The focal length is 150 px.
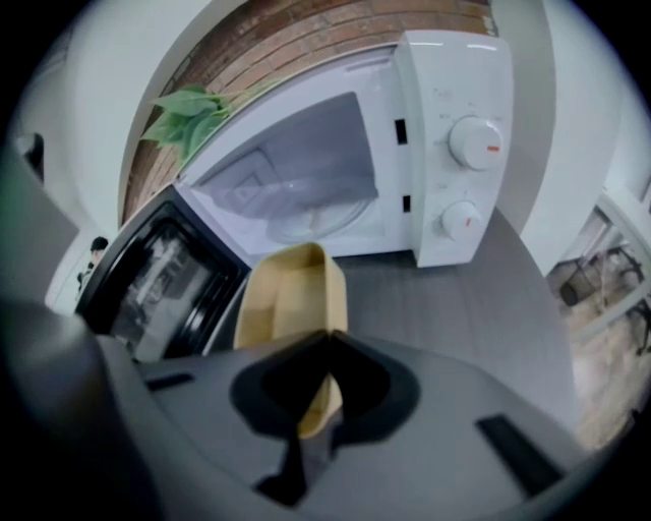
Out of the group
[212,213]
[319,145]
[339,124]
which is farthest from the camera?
[319,145]

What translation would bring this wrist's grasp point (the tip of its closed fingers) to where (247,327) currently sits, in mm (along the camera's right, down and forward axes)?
(-81, 24, 41)

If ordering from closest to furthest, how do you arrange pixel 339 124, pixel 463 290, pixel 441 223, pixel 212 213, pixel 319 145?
pixel 441 223 → pixel 463 290 → pixel 212 213 → pixel 339 124 → pixel 319 145

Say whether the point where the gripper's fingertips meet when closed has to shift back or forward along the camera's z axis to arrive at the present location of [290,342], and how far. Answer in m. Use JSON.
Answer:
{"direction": "back", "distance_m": 0.023}

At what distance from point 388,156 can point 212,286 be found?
352 millimetres

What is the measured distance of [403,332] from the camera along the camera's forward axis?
163 millimetres

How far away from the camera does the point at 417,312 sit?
171mm

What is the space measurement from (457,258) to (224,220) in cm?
39.1

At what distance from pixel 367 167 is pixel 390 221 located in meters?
0.245

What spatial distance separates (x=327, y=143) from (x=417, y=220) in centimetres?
31.5

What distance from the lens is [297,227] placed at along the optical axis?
1.003 feet

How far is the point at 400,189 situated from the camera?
0.152 metres

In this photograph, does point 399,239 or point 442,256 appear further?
point 399,239

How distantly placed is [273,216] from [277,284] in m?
0.252

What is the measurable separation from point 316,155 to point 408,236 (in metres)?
0.325

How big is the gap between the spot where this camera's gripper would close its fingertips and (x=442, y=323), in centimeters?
15.3

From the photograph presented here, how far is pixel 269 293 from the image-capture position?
175 millimetres

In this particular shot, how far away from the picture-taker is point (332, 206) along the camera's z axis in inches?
12.27

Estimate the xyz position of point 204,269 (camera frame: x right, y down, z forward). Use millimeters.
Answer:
(-236, 24, 248)

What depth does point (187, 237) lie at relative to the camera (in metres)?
0.211

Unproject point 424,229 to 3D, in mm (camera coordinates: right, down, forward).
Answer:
(105, -30, 150)

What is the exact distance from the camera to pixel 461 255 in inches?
6.48

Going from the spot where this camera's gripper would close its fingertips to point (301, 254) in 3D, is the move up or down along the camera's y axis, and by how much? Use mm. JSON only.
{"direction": "up", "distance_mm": 55}

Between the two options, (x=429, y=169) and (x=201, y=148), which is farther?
(x=201, y=148)

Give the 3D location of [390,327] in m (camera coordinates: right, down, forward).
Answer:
(0.077, 0.088, 0.174)

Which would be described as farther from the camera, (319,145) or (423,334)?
(319,145)

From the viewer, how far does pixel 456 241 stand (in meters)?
0.149
